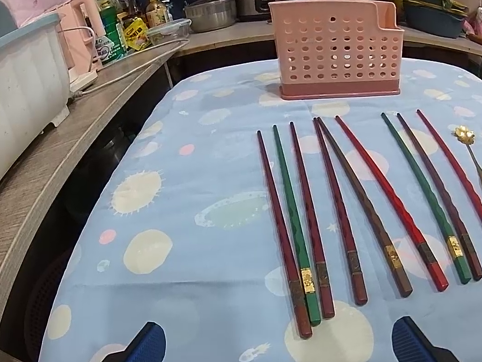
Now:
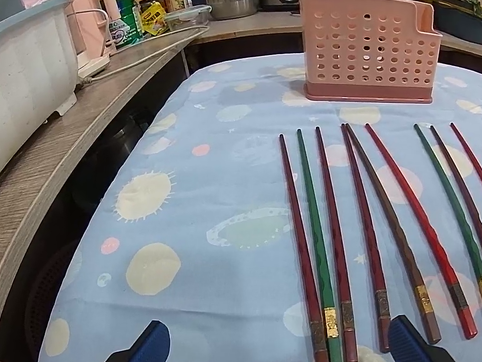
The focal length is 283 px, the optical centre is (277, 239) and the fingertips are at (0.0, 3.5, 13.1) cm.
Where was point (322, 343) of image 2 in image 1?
[300, 299]
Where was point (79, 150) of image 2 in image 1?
[76, 154]
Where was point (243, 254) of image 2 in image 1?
[227, 231]
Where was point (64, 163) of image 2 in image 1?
[63, 165]
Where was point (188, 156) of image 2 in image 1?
[175, 156]
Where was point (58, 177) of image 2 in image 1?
[58, 178]
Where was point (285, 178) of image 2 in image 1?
[263, 167]
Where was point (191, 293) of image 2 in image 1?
[182, 268]
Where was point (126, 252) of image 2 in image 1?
[122, 240]
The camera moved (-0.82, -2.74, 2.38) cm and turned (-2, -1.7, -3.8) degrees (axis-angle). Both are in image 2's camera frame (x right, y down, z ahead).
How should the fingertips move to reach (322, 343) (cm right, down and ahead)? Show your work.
Match in image 1: (300, 299)
Lens distortion: too large to triangulate
Depth ≈ 15.7 cm
Right of the camera ≈ 2.7 cm
Down from the camera ≈ 6.2 cm
From the fingertips = (right, down, depth) − fingertips = (2.7, 6.2, 15.7) − (0.0, 3.5, 13.1) = (2.7, 2.7, 2.6) cm
Between the fingers? no
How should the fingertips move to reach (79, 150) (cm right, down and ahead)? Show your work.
Match in image 1: (76, 154)
Lens distortion: too large to triangulate
Depth ≈ 22.9 cm
Right of the camera ≈ -20.4 cm
Down from the camera ≈ -9.1 cm
From the fingertips = (right, down, depth) − fingertips = (-20.4, -9.1, 22.9) − (0.0, 3.5, 13.1) = (-20.4, -12.6, 9.8) cm
Between the fingers? no
